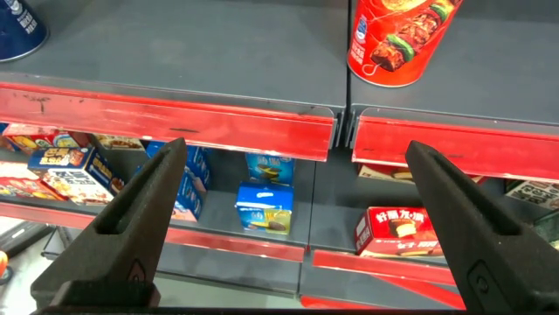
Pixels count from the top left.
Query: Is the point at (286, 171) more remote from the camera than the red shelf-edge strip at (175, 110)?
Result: yes
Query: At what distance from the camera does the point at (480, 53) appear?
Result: approximately 25.3 cm
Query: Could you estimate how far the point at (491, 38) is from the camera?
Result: approximately 26.3 cm
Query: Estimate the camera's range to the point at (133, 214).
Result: approximately 8.3 cm
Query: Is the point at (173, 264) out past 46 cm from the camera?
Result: yes
